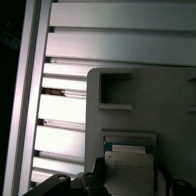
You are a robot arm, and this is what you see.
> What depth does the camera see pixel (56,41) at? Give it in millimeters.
209 millimeters
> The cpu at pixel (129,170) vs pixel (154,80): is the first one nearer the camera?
yes
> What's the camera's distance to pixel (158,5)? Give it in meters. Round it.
0.20 meters
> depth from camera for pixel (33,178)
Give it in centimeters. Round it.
20 centimeters
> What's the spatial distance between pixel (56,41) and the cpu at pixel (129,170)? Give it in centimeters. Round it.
17 centimeters
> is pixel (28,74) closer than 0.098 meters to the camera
no
